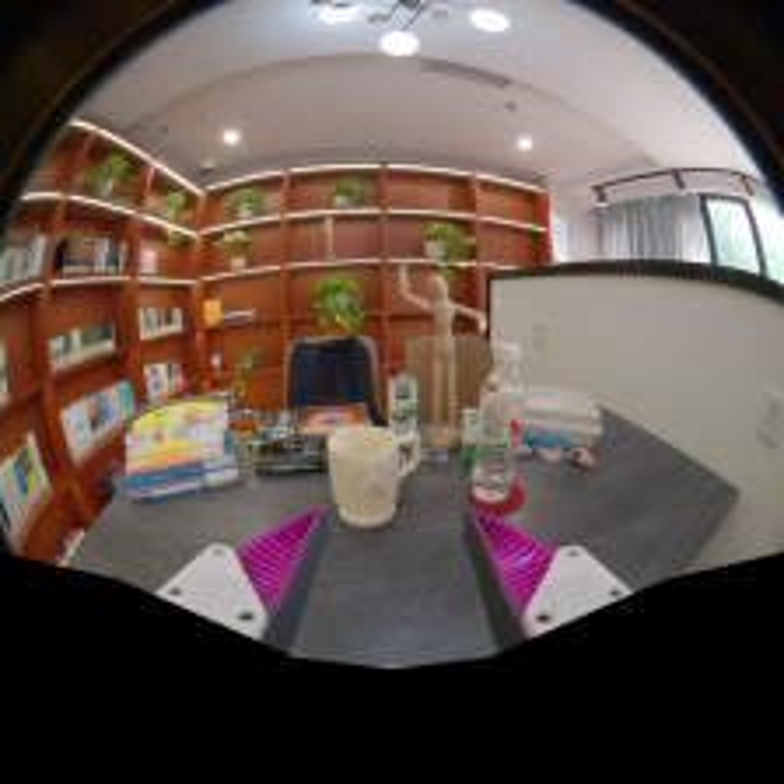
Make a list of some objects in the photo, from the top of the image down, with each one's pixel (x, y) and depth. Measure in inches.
green potted plant: [348, 190]; 81.1 in
green potted plant: [246, 201]; 76.0 in
green potted plant: [173, 208]; 62.2 in
green potted plant: [236, 239]; 80.7 in
green potted plant: [446, 243]; 87.7 in
wooden bookshelf: [218, 271]; 89.6 in
green potted plant: [337, 299]; 89.6 in
book: [211, 309]; 88.5 in
brown chair: [474, 358]; 48.3 in
green potted plant: [246, 362]; 96.1 in
wooden mannequin figure: [442, 372]; 22.4 in
green and white box: [400, 390]; 22.2 in
clear plastic bottle: [502, 400]; 14.2 in
green and white box: [470, 418]; 21.0 in
white ceramic mug: [365, 477]; 13.6 in
red round coaster: [512, 498]; 16.2 in

